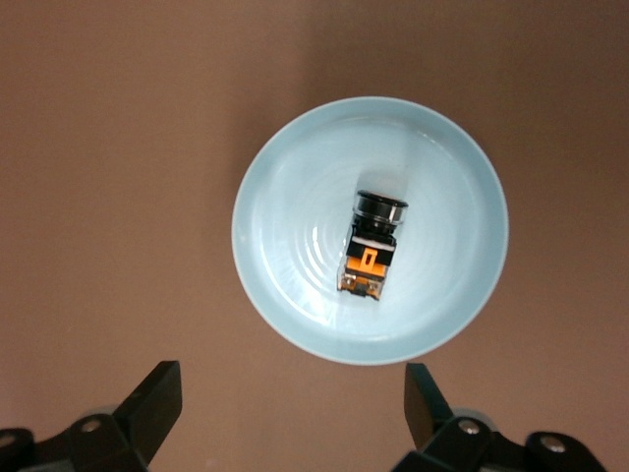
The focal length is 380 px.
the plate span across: 185 millimetres.
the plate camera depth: 282 millimetres.
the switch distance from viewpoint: 239 millimetres.
